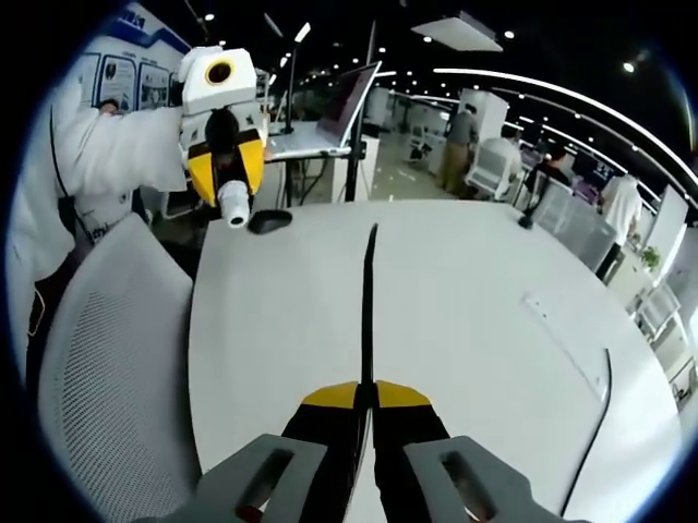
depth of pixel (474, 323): 13 inches
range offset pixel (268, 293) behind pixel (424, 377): 3 inches
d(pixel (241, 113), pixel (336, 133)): 16 inches
